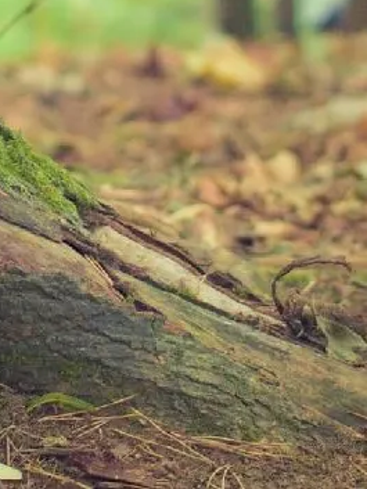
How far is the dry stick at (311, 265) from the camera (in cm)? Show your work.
Edge pixels: (273, 304), (344, 258)
Actual span ≈ 4.3 cm
Apparent span = √((344 − 273)² + (304 − 258)²) = 85 px
Focal length ≈ 4110 px
Depth = focal length × actual span / apparent span = 4110 × 4.3 / 85 = 207.9 cm
